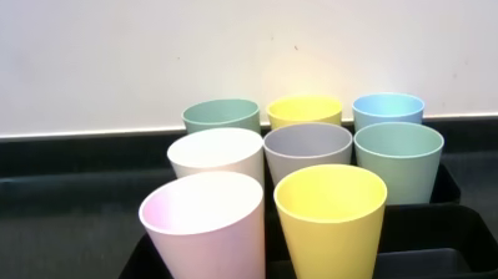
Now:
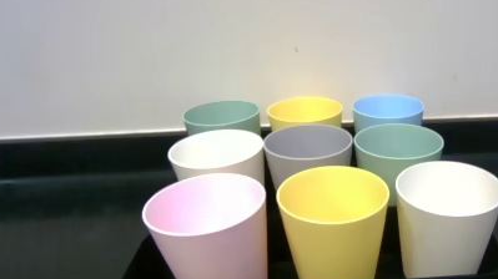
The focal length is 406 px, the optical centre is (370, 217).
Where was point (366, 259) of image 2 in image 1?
[364, 258]
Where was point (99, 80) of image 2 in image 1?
[98, 78]
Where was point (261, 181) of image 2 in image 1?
[260, 179]
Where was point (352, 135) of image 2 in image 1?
[352, 133]
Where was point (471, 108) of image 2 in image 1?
[471, 107]
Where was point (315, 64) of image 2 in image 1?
[314, 62]
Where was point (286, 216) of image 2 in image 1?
[284, 214]
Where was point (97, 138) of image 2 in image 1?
[97, 137]
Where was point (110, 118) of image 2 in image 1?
[109, 117]
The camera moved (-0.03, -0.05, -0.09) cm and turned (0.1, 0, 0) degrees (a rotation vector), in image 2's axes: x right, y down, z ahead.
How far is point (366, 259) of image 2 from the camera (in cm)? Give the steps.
Same point in image 1: (364, 258)
Lens distortion: small
Corrected for the turn = (364, 258) rotated by (-0.1, 0, 0) degrees = (364, 259)
Disparity in x = 364 − 366 = -2 px, too small to triangulate
Estimated depth ≈ 27.7 cm
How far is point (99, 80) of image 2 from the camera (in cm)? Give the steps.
Same point in image 1: (98, 78)
Lens distortion: small
Corrected for the turn = (98, 78) rotated by (-0.1, 0, 0) degrees = (98, 79)
Disparity in x = 98 − 99 = -1 px, too small to triangulate
Estimated depth ≈ 42.6 cm
